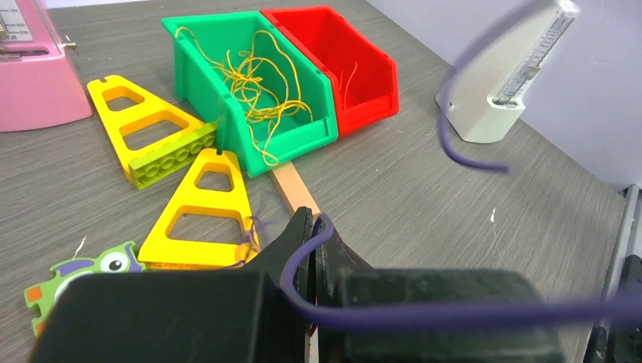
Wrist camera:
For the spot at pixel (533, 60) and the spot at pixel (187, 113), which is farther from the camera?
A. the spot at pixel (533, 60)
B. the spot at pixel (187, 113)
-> A.
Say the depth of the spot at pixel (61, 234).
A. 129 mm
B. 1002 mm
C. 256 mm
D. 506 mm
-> C.
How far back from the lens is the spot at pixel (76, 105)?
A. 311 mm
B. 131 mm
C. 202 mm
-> A.
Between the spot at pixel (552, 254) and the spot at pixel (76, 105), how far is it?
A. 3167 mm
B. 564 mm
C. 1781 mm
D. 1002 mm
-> B.
